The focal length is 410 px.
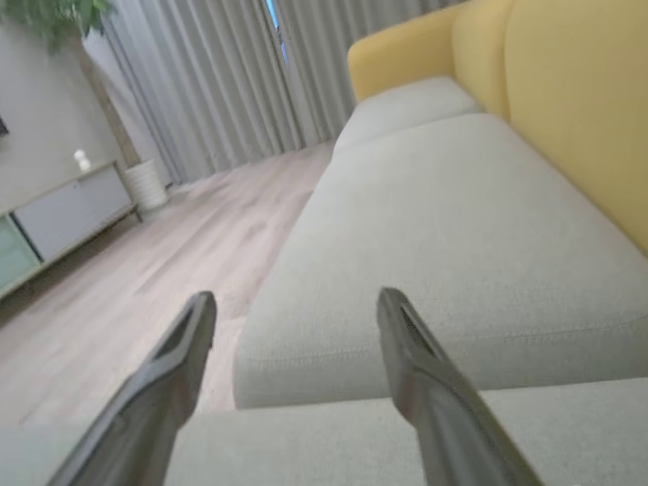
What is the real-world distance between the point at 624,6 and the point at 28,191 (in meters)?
3.003

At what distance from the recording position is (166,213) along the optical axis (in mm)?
3016

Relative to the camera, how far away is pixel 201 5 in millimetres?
3298

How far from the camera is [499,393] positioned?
36.7cm

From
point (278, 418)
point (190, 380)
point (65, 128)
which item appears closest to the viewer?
point (190, 380)

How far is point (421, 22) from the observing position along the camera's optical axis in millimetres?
2400

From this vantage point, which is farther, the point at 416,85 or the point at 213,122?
the point at 213,122

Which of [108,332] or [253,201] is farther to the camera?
[253,201]

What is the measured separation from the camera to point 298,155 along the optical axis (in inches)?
133.07

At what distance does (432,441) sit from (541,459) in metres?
0.266

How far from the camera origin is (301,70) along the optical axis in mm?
3406

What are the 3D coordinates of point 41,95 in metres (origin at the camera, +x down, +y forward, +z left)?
(-1.043, 2.740, 1.987)

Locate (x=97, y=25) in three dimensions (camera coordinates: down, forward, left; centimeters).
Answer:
(-149.9, 273.9, 155.9)

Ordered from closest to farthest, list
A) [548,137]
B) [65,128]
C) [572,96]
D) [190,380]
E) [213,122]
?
[190,380]
[572,96]
[548,137]
[65,128]
[213,122]

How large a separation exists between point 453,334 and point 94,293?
1.951m

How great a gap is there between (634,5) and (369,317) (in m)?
0.505

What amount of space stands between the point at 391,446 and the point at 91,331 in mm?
1583

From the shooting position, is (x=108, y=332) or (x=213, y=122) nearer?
(x=108, y=332)

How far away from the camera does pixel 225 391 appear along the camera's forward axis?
99.0 cm

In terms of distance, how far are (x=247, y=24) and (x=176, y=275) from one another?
242.3 cm

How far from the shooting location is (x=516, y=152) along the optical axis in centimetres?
89.9

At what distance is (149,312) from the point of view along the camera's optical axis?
1.536 meters

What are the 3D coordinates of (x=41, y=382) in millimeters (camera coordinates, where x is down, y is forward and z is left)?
(486, 1296, 984)
